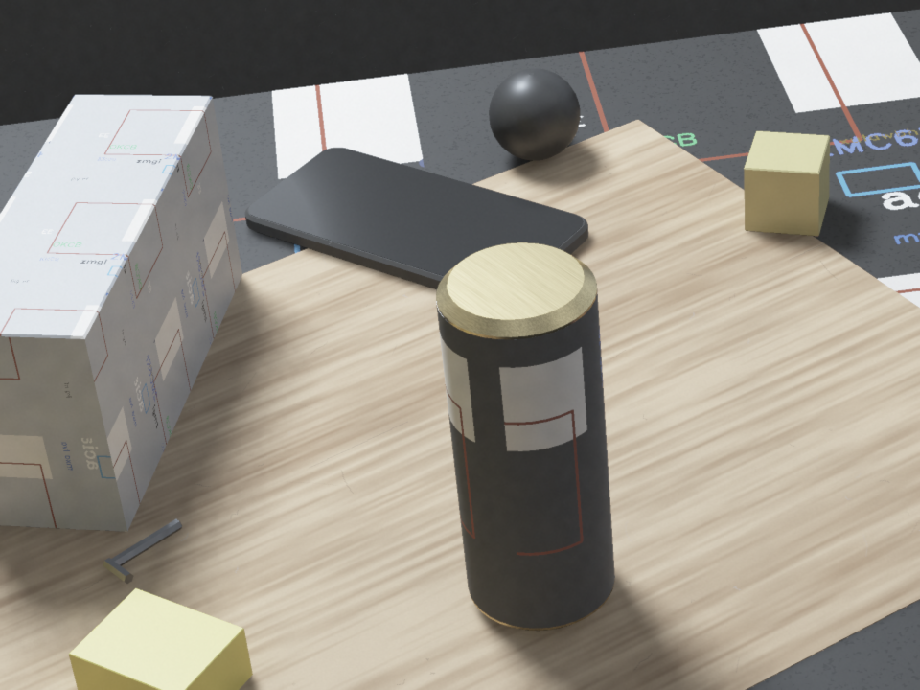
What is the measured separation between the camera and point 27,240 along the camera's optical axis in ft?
2.840

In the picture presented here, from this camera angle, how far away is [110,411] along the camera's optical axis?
0.837m

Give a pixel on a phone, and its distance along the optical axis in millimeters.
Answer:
(402, 216), 1015 millimeters

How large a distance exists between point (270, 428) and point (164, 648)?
0.505ft

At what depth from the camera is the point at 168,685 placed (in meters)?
0.757

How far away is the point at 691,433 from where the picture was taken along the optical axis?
88.1 cm

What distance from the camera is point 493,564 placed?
779 millimetres

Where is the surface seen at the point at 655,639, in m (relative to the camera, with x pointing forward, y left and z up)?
(0.787, -0.068, -0.103)

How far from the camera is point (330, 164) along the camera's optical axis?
1058 millimetres

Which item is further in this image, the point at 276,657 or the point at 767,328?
the point at 767,328

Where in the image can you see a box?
(108, 304)

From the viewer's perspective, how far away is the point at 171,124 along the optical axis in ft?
3.054

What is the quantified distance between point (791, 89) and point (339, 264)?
9.85 inches

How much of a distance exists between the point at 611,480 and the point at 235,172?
0.997ft

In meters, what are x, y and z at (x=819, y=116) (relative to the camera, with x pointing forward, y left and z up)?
(1.073, -0.171, 0.109)

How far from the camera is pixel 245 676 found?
0.786 meters

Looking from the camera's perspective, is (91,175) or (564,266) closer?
(564,266)

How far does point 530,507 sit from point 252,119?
0.417 metres

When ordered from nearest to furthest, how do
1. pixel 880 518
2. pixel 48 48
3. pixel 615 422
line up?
pixel 880 518, pixel 615 422, pixel 48 48
